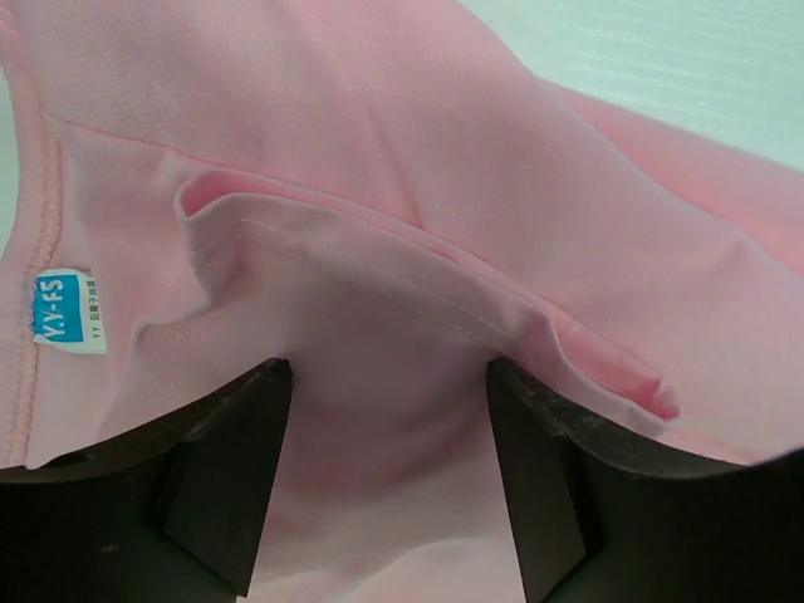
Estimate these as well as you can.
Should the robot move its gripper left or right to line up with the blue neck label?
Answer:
left
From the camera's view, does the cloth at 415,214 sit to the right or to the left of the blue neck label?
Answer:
right
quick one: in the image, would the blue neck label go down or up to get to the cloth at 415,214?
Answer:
up
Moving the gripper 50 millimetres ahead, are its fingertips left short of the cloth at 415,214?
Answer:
no
